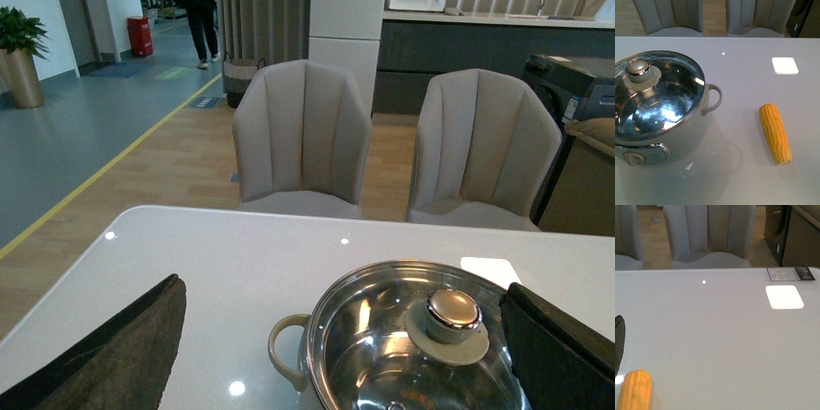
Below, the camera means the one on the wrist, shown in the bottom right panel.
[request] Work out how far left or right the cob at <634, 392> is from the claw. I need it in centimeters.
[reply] 11.9 centimeters left
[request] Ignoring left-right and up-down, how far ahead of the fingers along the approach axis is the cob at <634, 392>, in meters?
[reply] approx. 0.158 meters
